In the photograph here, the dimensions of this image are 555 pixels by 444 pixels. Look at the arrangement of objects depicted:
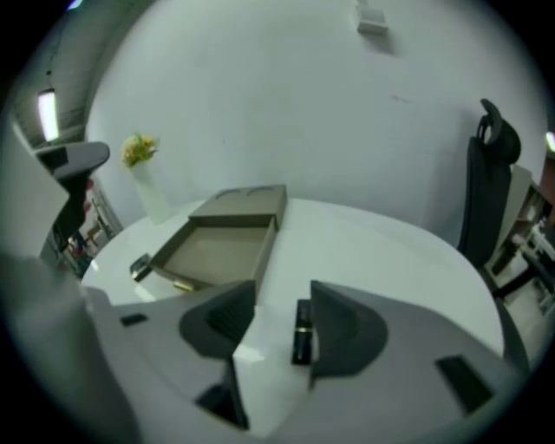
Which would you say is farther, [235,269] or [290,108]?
[290,108]

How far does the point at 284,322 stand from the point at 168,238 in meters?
0.387

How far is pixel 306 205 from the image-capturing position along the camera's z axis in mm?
387

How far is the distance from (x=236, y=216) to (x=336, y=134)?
0.354m

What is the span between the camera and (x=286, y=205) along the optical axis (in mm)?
394

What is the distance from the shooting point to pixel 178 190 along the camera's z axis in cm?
58.6

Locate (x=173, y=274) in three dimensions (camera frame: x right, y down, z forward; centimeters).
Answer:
(-18.1, 9.2, 17.1)

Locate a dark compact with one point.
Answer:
(140, 268)

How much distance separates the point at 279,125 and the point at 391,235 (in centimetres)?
41.7

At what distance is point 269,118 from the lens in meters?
0.336

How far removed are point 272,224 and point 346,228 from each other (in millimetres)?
166

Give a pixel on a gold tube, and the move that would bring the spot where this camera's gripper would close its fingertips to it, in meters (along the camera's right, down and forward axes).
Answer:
[182,284], offset (-0.146, 0.048, 0.056)

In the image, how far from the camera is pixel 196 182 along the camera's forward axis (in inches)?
20.90

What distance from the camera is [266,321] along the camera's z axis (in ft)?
0.464

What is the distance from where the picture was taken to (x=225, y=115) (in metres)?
0.352

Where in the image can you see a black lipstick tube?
(302, 332)

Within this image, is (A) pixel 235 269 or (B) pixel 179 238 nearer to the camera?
(A) pixel 235 269

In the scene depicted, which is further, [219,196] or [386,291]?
[219,196]

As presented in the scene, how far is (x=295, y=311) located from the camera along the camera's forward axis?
150mm

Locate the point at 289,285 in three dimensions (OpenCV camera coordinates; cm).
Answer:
(1.2, 10.0, 18.3)
